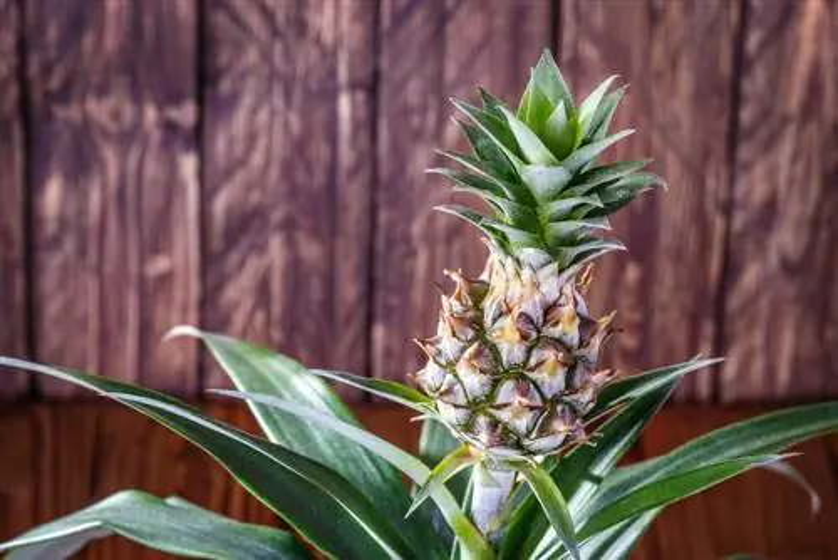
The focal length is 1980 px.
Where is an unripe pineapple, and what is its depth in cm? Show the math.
Location: (530, 270)
Edges: (500, 458), (553, 62)
Size in the image = √((553 - 500)² + (458 - 62)²) = 400 px
Actual size ≈ 15.1 cm
Distance = focal length · actual size / size in the image = 1980 · 15.1 / 400 = 74.7 cm
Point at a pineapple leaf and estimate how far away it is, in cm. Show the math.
Location: (669, 492)
Edges: (580, 532), (781, 456)
Size in the image = √((781 - 580)² + (532 - 456)²) = 215 px
Actual size ≈ 8.1 cm
Distance = focal length · actual size / size in the image = 1980 · 8.1 / 215 = 74.6 cm
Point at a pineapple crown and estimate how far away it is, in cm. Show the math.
Location: (545, 170)
Edges: (483, 89), (602, 254)
Size in the image = √((602 - 483)² + (254 - 89)²) = 203 px
Actual size ≈ 7.7 cm
Distance = focal length · actual size / size in the image = 1980 · 7.7 / 203 = 75.1 cm
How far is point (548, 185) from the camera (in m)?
0.740
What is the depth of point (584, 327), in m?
0.756
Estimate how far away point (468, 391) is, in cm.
75.2
